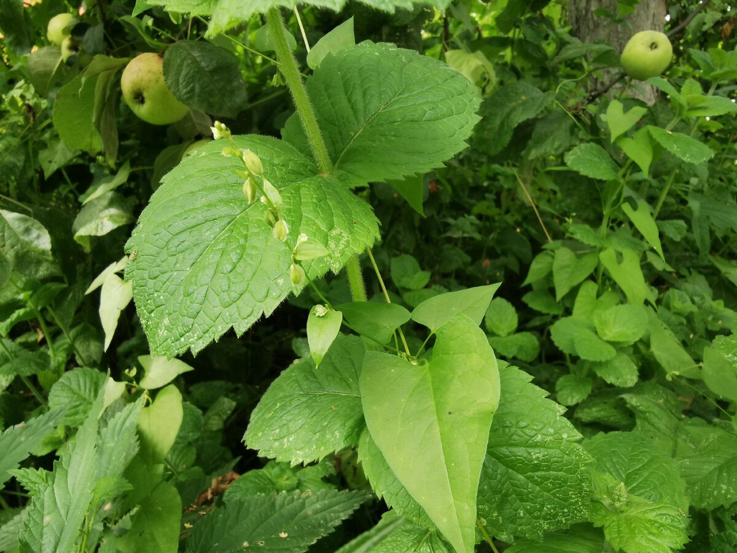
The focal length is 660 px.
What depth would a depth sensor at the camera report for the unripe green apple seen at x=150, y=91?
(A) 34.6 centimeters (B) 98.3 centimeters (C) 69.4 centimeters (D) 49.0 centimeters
D
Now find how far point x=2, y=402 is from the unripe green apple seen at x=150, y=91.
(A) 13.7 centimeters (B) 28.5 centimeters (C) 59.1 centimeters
B
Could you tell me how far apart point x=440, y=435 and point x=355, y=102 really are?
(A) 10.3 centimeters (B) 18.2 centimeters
B
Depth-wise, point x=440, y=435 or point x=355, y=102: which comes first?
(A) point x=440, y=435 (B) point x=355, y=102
A
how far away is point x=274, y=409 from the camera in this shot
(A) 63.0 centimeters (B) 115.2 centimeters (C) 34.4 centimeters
C
